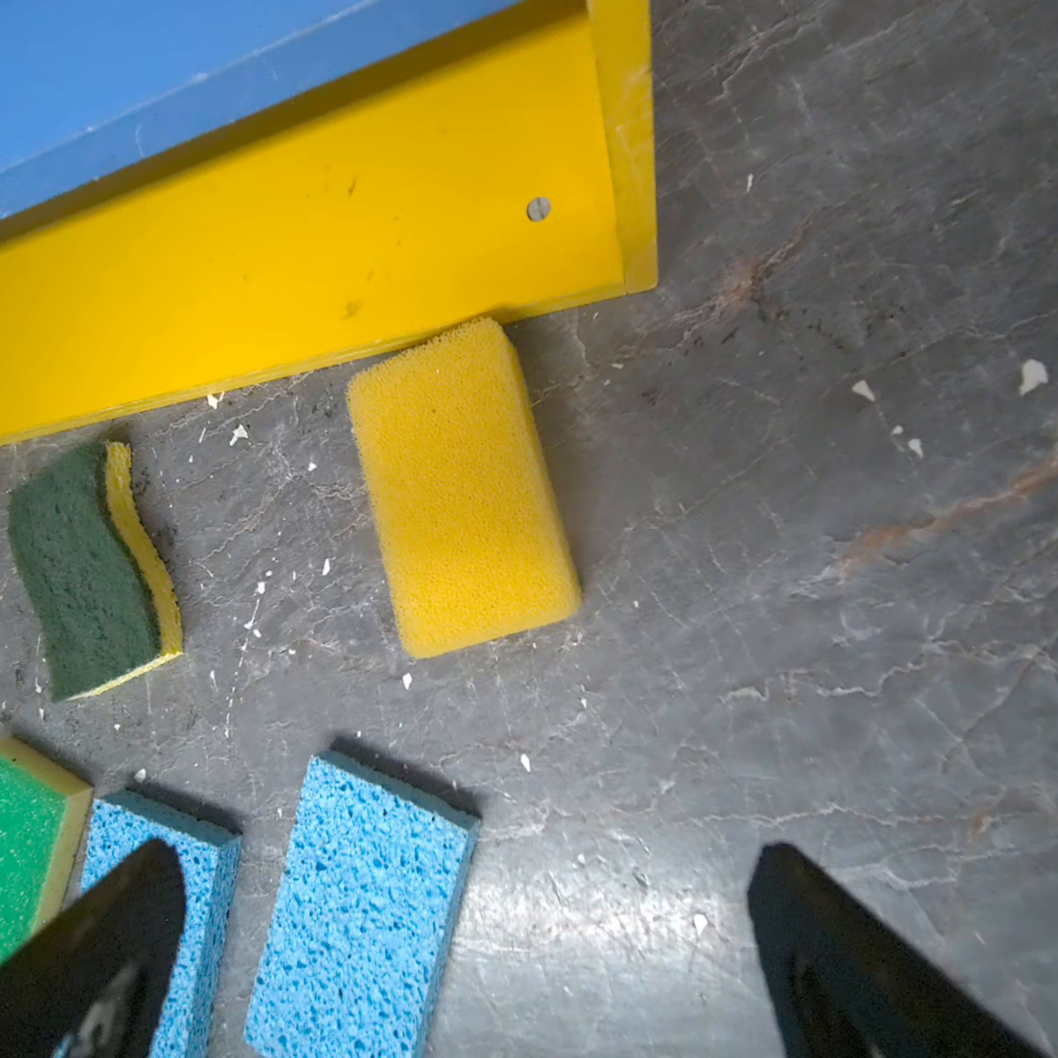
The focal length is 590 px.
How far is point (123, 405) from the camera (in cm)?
30.7
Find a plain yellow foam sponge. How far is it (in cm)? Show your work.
Pixel: (439, 409)
Opposite edges: (418, 346), (497, 638)
Span in the image = sqrt((497 - 418)**2 + (638 - 346)**2) = 302 px
Physical span ~ 11.2 cm
Distance from the camera = focal length * physical span / span in the image = 590 * 11.2 / 302 = 21.9 cm
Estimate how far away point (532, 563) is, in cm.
21.7
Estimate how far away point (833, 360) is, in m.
0.213
